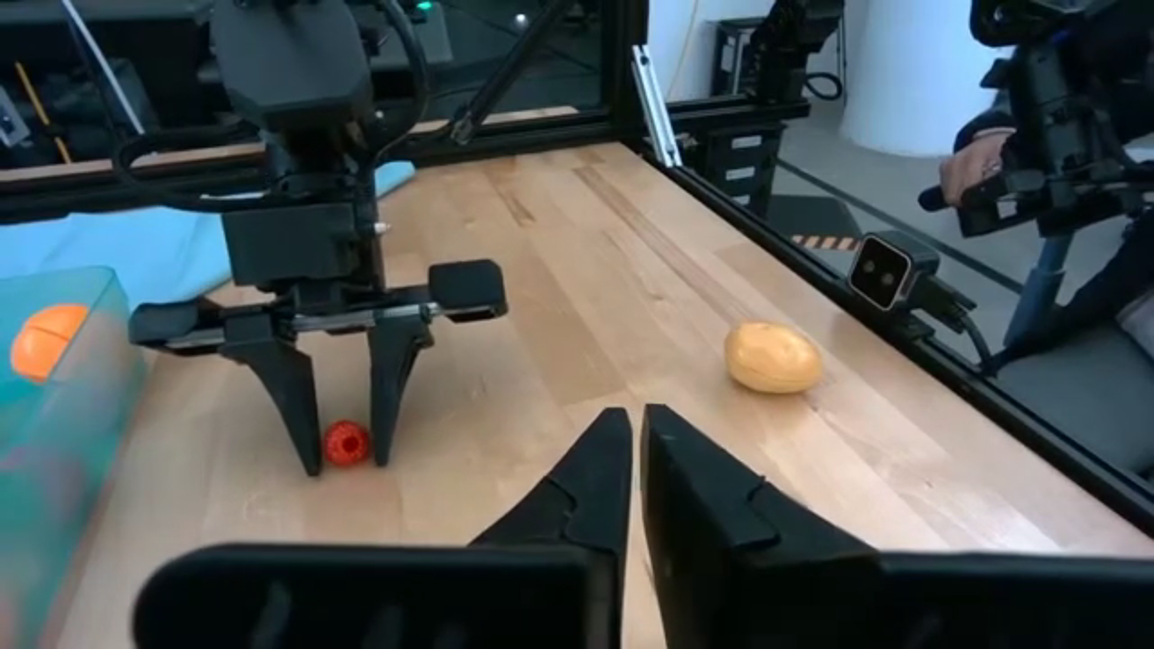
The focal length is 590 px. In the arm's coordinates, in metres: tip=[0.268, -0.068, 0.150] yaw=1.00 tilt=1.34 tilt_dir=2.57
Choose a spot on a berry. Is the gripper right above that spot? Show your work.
Berry: pixel (345, 442)
Spot straight below the gripper: below the picture
Gap right in the picture ≈ -0.139 m
Gap up in the picture ≈ 0.146 m
Picture right, in the arm's axes = (cos(yaw), sin(yaw)) = (cos(1.00), sin(1.00)) = (0.540, 0.841)
Picture up, in the arm's axes = (-sin(yaw), cos(yaw)) = (-0.841, 0.540)
Move = gap right × picture right + gap up × picture up = -0.139 × (0.540, 0.841) + 0.146 × (-0.841, 0.540) = (-0.198, -0.038) m
Goal = tip + move = (0.268, -0.068) + (-0.198, -0.038) = (0.070, -0.106) m
Length of the move = √((-0.198)² + (-0.038)²) = 0.202 m
Lined up (within 0.02 m)? 0.202 ≥ 0.02, so no
